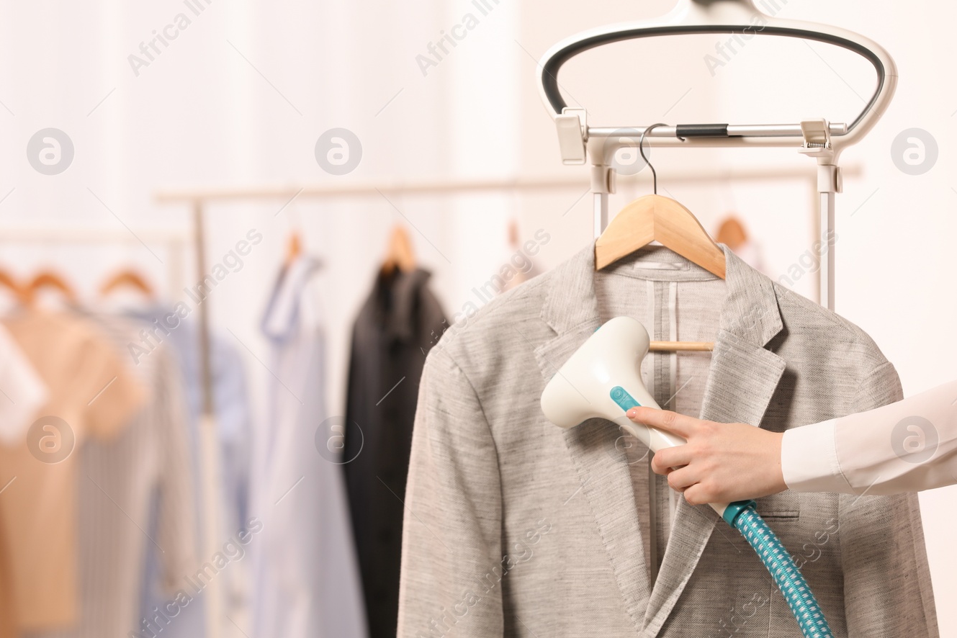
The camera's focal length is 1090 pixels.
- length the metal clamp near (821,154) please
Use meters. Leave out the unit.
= 0.071
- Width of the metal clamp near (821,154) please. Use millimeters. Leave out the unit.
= 31
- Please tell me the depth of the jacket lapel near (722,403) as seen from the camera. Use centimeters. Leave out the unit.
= 99.8
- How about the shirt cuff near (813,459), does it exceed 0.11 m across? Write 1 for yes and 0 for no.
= 0
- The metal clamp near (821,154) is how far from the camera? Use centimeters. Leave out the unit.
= 105.0
